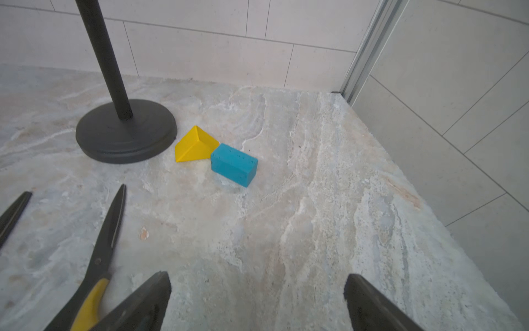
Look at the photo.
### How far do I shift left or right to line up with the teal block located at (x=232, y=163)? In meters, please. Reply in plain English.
Something like 0.031 m left.

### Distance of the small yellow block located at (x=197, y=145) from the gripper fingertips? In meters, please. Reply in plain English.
Something like 0.172 m.

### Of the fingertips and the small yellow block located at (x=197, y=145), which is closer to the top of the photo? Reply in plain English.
The small yellow block located at (x=197, y=145) is closer to the top edge than the fingertips.

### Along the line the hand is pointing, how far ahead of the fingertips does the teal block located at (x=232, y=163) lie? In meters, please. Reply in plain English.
Looks like 0.131 m.

